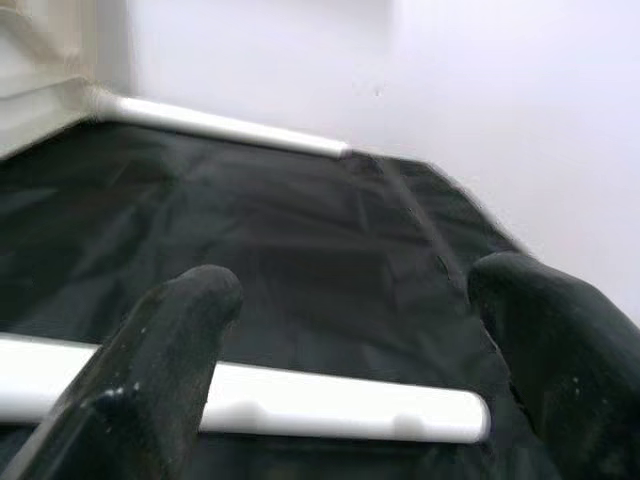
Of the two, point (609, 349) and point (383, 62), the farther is point (383, 62).
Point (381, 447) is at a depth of 0.230m.
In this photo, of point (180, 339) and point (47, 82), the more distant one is point (47, 82).
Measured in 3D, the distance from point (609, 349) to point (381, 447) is 0.198m.
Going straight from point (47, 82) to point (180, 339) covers 0.495m.
